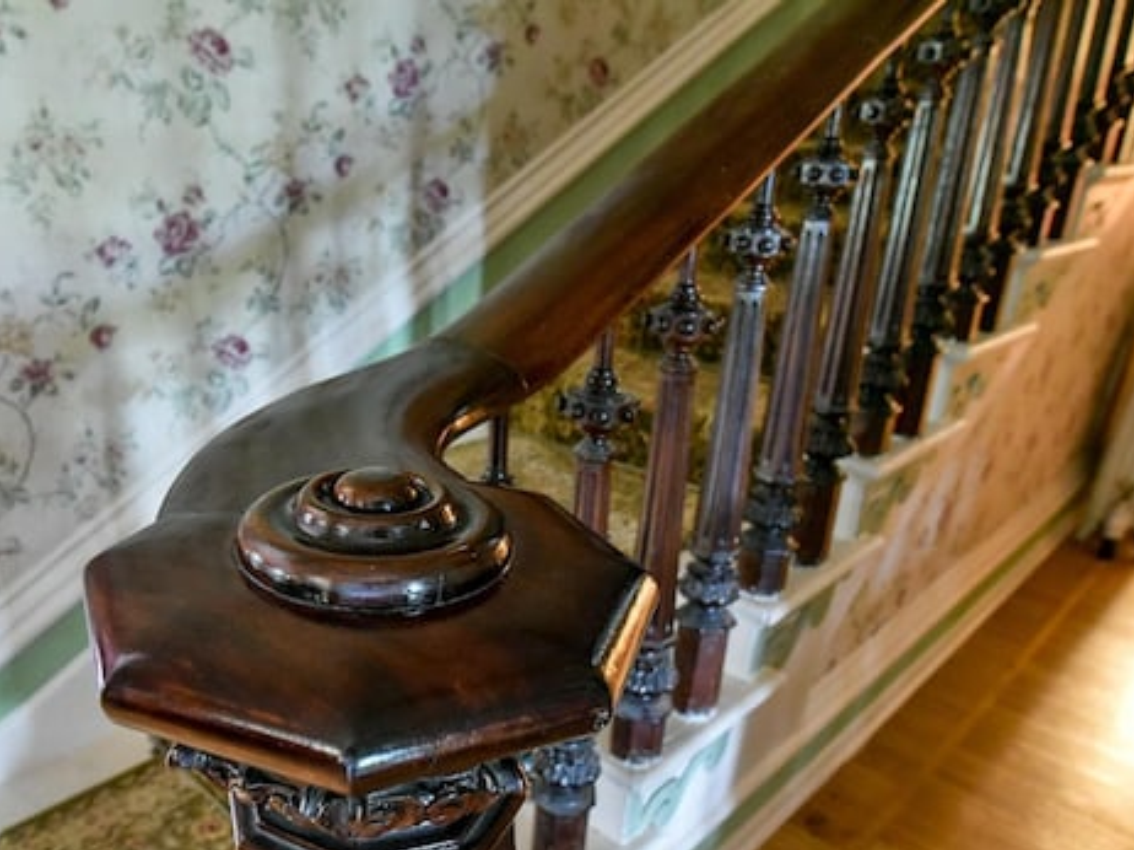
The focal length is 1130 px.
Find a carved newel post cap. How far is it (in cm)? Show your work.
Pixel: (362, 603)
Edges: (87, 588), (646, 612)
Span in pixels = sqrt((646 - 87)^2 + (612 - 588)^2) = 560 px
True span ≈ 25.0 cm
Distance = focal length * true span / span in pixels = 1130 * 25.0 / 560 = 50.4 cm
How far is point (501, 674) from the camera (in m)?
0.484
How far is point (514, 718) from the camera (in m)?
0.482
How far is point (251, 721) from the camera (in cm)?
47.0
